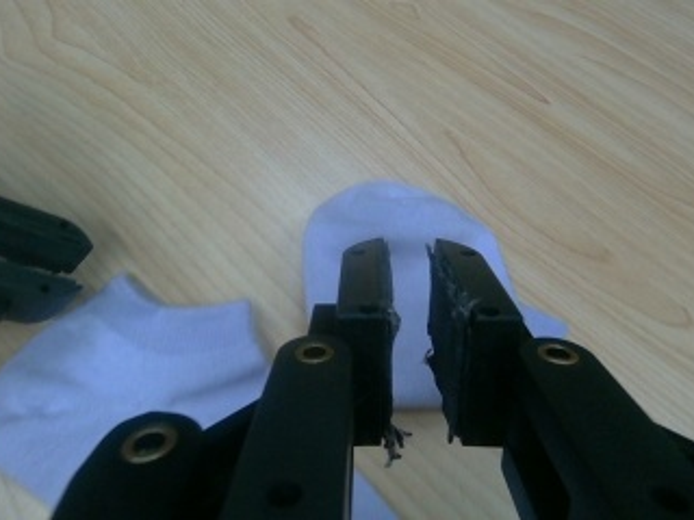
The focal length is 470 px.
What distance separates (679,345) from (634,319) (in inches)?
0.80

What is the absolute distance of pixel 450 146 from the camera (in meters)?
0.235

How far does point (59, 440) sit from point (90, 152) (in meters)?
0.130

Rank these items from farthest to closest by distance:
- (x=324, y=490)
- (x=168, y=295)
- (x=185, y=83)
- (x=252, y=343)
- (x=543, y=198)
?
(x=185, y=83) → (x=543, y=198) → (x=168, y=295) → (x=252, y=343) → (x=324, y=490)

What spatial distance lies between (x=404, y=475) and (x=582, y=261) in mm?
122

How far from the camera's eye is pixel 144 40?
0.260m

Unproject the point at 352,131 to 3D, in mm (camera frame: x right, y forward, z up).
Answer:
(3, 236, 65)

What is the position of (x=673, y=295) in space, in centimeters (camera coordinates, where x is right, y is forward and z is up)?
(14.4, 20.2, -1.6)

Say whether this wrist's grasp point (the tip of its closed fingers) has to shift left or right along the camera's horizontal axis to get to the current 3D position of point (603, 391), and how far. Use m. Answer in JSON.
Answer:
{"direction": "right", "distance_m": 0.022}

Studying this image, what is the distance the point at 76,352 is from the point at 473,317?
0.522 feet

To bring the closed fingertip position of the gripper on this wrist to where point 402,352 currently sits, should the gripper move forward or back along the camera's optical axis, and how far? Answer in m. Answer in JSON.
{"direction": "forward", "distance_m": 0.064}

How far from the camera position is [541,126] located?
9.57 inches

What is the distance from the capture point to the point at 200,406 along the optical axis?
0.557 ft

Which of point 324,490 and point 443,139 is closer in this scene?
point 324,490

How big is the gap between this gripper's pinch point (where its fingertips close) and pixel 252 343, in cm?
8.0

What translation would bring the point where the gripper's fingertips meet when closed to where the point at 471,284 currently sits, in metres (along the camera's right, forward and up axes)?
(0.010, -0.029, 0.002)

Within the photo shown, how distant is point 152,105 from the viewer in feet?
0.785

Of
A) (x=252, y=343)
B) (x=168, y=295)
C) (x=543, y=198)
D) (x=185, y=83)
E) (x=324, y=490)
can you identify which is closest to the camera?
(x=324, y=490)

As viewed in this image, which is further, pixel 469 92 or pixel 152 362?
pixel 469 92

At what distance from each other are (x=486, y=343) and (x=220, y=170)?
178 millimetres

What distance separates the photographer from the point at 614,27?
28.3 cm

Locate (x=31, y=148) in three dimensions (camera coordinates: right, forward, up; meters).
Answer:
(-0.147, 0.224, 0.052)

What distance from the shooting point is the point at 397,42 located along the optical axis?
10.54 inches

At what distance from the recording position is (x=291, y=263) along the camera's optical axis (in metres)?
0.202

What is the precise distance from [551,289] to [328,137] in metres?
0.127

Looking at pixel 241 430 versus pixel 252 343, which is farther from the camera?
pixel 252 343

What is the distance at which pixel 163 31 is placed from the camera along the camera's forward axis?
264mm
